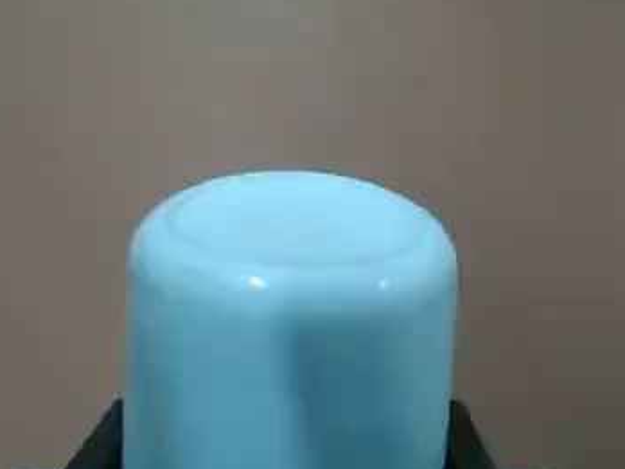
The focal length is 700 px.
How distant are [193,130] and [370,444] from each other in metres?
0.428

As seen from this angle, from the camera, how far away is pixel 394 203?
0.125 meters

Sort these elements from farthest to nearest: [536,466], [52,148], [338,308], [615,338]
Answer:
[52,148], [615,338], [536,466], [338,308]

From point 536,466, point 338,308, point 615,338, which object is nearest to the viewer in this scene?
point 338,308

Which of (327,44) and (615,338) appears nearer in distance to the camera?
(615,338)

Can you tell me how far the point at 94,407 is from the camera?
1.357ft

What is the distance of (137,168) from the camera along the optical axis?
49.5 cm

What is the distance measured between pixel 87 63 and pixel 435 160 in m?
0.283

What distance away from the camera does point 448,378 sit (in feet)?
0.384

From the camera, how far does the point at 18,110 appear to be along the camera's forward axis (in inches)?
20.78

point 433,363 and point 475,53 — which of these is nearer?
point 433,363

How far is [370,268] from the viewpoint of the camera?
103 millimetres

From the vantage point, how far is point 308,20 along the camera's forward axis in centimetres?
55.6

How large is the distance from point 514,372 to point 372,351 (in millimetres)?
330

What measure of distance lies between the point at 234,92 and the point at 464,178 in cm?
18.3

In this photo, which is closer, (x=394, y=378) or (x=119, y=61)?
(x=394, y=378)

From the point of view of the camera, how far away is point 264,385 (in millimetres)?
100

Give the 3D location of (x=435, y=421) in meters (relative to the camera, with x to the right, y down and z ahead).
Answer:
(0.020, 0.030, 0.114)

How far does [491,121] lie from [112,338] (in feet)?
0.976

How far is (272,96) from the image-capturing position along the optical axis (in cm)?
52.0

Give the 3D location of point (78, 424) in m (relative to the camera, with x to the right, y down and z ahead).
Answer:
(-0.135, 0.109, 0.409)

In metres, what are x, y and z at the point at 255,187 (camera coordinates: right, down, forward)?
(-0.010, -0.009, 0.129)

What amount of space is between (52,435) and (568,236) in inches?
13.26
